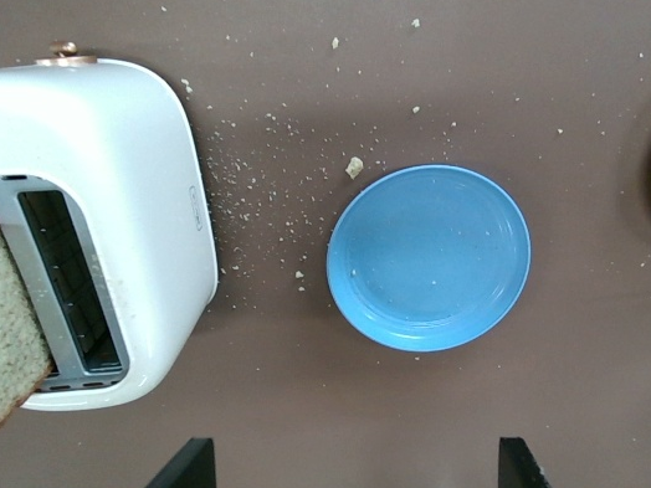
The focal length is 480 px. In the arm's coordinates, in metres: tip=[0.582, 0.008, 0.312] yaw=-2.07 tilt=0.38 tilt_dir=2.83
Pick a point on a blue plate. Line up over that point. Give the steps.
Blue plate: pixel (430, 251)
Spot straight below the gripper: (351, 181)
Error right in the picture ≈ 0.075 m
Error up in the picture ≈ -0.072 m
Picture right, in the arm's axes = (cos(yaw), sin(yaw)) = (cos(-2.07), sin(-2.07)) = (-0.479, -0.878)
Picture up, in the arm's axes = (-sin(yaw), cos(yaw)) = (0.878, -0.479)
Move = error right * picture right + error up * picture up = 0.075 * (-0.479, -0.878) + (-0.072) * (0.878, -0.479) = (-0.099, -0.031) m
Target = tip + move = (0.582, 0.008) + (-0.099, -0.031) = (0.483, -0.023) m
Length of the move = sqrt((-0.099)^2 + (-0.031)^2) = 0.104 m
Lined up to begin with (within 0.02 m)? 0.104 >= 0.02, so no
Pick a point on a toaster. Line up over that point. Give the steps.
Toaster: pixel (96, 195)
Spot straight below the gripper: (351, 181)
Error right in the picture ≈ -0.146 m
Error up in the picture ≈ 0.044 m, ignoring height (the point only appears below the landing spot because of the viewpoint)
Picture right, in the arm's axes = (cos(yaw), sin(yaw)) = (cos(-2.07), sin(-2.07)) = (-0.479, -0.878)
Picture up, in the arm's axes = (-sin(yaw), cos(yaw)) = (0.878, -0.479)
Move = error right * picture right + error up * picture up = -0.146 * (-0.479, -0.878) + 0.044 * (0.878, -0.479) = (0.109, 0.107) m
Target = tip + move = (0.582, 0.008) + (0.109, 0.107) = (0.691, 0.115) m
Length of the move = sqrt(0.109^2 + 0.107^2) = 0.153 m
Lined up to begin with (within 0.02 m)? 0.153 >= 0.02, so no
